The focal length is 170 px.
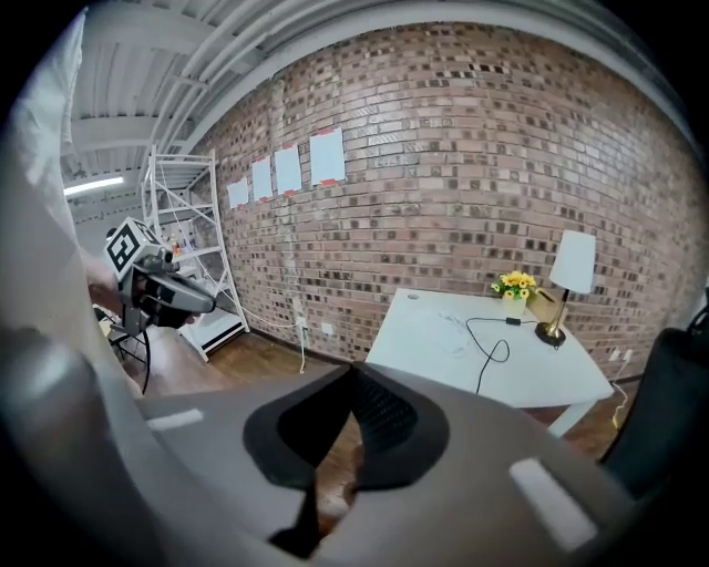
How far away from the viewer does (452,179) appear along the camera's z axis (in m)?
0.626

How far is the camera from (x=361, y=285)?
98.7 centimetres

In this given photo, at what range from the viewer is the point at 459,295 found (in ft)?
2.539

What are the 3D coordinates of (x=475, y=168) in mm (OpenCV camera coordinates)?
(545, -507, 567)

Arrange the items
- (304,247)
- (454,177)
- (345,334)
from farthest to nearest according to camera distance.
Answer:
1. (345,334)
2. (304,247)
3. (454,177)

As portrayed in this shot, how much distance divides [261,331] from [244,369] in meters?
0.469

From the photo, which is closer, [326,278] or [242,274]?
[326,278]

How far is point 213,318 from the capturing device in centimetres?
168.9

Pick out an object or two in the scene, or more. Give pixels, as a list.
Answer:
- lamp (573, 264)

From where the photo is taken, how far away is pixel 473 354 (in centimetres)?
40.7

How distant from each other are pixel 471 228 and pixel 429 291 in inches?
14.80

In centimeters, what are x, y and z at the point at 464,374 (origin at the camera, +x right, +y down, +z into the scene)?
(28.4, 24.0, 35.1)

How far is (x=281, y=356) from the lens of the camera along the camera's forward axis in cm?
140.8

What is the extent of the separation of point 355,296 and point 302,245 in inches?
18.67

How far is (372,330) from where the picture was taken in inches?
42.13

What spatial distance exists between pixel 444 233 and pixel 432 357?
1.889 feet

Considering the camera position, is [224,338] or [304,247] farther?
[224,338]

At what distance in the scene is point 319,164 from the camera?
0.826 metres
